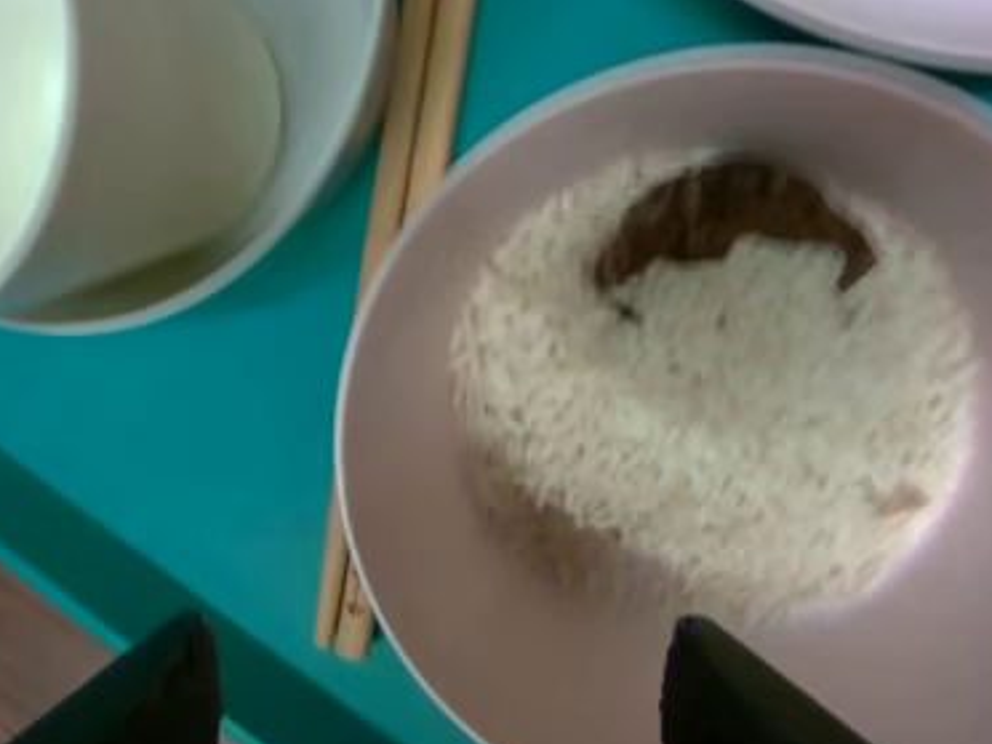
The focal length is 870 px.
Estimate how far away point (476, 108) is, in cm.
17.5
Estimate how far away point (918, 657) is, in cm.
14.3
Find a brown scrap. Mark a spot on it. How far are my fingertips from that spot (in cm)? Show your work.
Where the fingertips would meet: at (436, 661), depth ~ 9.5 cm
Brown scrap: at (734, 220), depth ~ 14.7 cm
Ahead = object depth - fingertip depth = 14.7 - 9.5 = 5.2 cm
Right of the fingertips ~ 5.1 cm
Down from the fingertips ~ -5.6 cm
Distance = sqrt(ahead**2 + right**2 + down**2) = sqrt(5.2**2 + 5.1**2 + (-5.6)**2) = 9.2 cm
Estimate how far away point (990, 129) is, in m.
0.122
